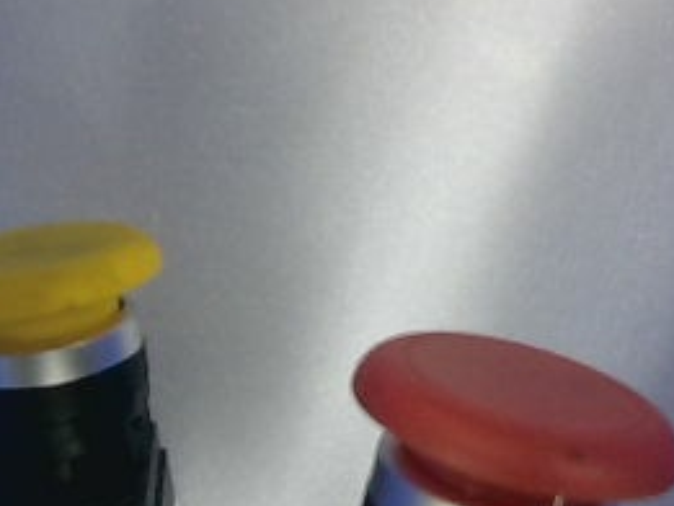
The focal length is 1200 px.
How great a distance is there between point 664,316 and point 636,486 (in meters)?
0.096

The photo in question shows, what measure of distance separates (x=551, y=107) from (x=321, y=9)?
0.152 ft

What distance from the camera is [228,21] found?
0.217 metres

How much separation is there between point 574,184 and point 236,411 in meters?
0.077

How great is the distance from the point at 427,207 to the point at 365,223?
0.47 inches

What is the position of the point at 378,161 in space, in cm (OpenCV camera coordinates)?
(0.8, -1.7, 22.3)

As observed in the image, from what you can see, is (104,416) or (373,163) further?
(373,163)

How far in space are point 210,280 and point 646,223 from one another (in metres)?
0.083

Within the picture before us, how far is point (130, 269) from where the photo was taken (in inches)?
7.81

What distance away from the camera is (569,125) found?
0.734 feet

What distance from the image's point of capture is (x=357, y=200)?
224 mm

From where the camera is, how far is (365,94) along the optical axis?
22.1cm

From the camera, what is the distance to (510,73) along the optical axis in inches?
8.73

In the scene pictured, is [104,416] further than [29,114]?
No

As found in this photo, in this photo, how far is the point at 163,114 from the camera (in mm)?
219

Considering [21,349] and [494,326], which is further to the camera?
[494,326]

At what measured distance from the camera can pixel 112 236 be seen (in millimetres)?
208

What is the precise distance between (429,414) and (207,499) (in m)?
0.099

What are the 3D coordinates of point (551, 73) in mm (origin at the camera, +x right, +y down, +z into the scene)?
(40, -33, 222)

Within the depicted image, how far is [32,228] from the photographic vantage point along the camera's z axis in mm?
218

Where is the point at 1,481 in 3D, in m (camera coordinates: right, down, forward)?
(-0.053, 0.036, 0.188)
